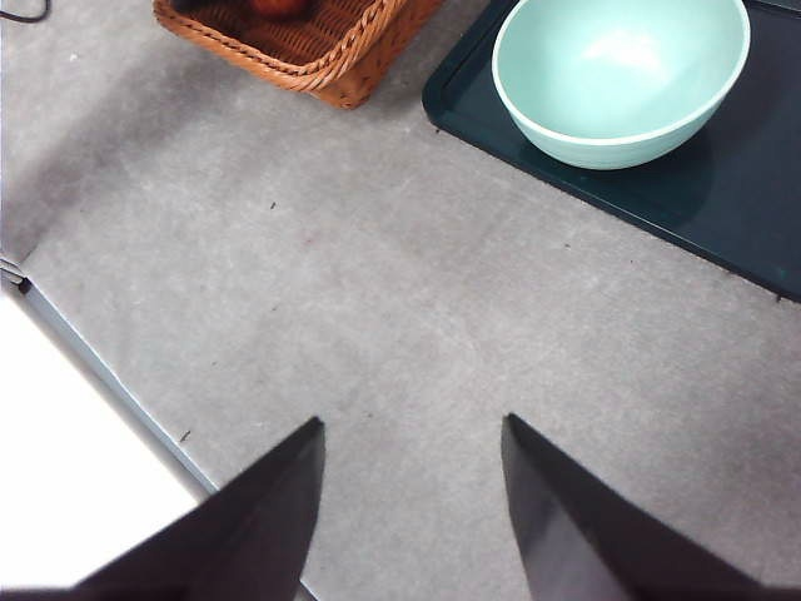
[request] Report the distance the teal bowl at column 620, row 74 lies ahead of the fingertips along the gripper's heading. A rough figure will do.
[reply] 26 cm
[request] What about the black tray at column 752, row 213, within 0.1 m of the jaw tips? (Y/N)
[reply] N
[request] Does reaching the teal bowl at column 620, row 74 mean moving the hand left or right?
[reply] Right
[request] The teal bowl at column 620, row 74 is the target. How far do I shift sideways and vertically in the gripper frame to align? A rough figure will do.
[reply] 12 cm right; 7 cm up
